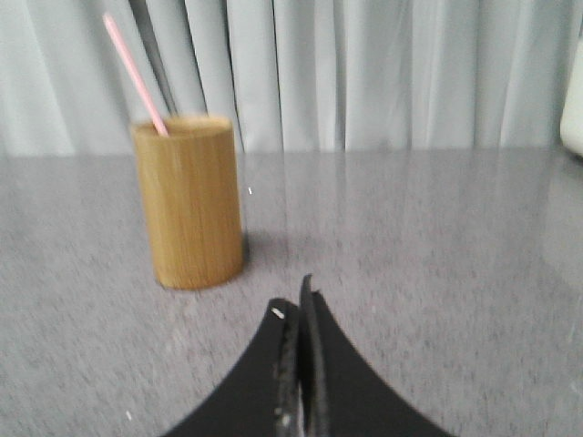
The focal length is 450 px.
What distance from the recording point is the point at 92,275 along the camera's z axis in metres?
0.411

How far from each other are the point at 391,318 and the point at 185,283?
16.7 cm

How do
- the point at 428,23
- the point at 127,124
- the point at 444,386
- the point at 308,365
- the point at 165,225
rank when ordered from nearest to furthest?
the point at 308,365 → the point at 444,386 → the point at 165,225 → the point at 428,23 → the point at 127,124

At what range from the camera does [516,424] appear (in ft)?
0.786

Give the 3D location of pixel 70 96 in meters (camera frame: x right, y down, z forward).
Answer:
(-0.377, -0.192, 0.782)

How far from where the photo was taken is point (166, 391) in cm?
27.5

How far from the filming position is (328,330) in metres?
0.093

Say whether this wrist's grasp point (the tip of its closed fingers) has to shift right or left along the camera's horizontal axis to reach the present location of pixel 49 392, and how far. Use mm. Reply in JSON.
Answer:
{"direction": "left", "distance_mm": 150}

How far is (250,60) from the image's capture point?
0.734 metres

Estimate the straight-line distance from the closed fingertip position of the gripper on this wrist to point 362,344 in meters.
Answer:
0.203

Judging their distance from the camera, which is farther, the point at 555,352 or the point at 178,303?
the point at 178,303

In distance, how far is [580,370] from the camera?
10.73 inches

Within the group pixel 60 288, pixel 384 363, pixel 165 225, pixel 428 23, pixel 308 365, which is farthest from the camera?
pixel 428 23

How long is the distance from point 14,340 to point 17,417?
0.271ft

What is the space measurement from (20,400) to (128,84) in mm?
605

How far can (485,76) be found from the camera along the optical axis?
0.714 meters

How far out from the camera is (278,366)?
0.081 metres

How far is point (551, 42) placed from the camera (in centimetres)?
67.7

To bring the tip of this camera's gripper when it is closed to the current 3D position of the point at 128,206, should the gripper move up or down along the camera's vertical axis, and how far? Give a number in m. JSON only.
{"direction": "up", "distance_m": 0.034}

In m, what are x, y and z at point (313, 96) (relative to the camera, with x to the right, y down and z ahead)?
(0.043, -0.189, 0.760)

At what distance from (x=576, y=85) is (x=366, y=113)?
29.6 centimetres

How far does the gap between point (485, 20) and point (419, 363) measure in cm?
59.3

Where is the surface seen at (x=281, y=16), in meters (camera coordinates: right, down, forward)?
(-0.010, -0.296, 0.698)

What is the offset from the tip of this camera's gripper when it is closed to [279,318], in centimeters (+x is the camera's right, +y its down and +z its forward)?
(-0.5, -0.7, -1.7)

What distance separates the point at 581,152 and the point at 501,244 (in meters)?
0.308

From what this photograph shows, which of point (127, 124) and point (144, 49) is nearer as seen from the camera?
point (144, 49)
